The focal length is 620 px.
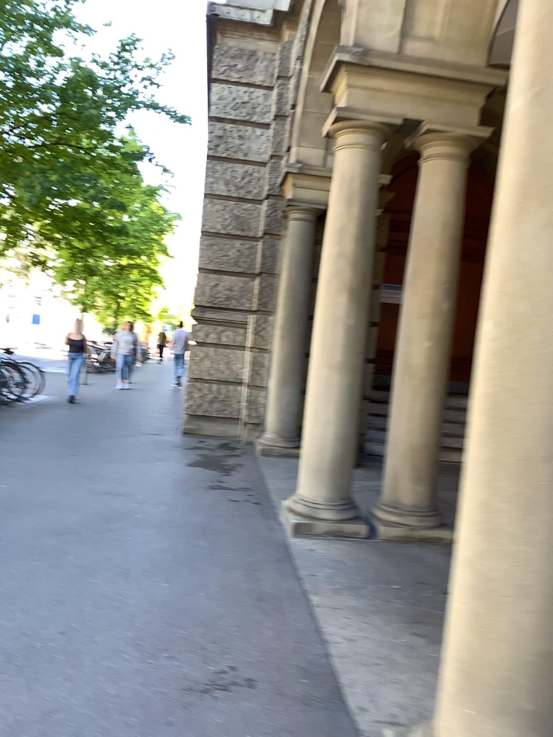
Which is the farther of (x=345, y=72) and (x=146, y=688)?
(x=345, y=72)

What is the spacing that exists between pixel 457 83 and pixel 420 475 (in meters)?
2.95

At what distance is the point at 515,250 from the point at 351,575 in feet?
8.74

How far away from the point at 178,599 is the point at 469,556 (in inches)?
79.1

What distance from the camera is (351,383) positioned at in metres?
4.64

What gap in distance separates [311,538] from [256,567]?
71 cm

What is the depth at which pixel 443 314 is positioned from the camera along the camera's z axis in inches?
186

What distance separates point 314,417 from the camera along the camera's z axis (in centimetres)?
476

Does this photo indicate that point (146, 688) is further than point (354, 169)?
No

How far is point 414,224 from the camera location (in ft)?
15.4

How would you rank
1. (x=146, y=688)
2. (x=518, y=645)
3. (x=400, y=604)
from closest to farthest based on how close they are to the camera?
(x=518, y=645), (x=146, y=688), (x=400, y=604)

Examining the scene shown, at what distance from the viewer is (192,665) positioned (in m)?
2.69

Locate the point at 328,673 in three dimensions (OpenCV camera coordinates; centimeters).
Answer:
(22, 134, 269)

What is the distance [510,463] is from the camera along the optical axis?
5.56 feet

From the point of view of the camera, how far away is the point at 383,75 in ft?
14.8

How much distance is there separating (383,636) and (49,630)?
63.3 inches

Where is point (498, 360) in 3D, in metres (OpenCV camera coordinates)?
(0.62, -0.02, 1.73)

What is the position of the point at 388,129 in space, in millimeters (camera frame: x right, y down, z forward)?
(850, -1812, 4715)

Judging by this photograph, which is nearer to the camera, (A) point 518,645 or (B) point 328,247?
(A) point 518,645

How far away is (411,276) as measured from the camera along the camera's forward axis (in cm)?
468

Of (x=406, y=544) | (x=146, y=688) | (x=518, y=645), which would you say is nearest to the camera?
(x=518, y=645)

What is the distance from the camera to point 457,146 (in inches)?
185

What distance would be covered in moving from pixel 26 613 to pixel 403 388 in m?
2.98
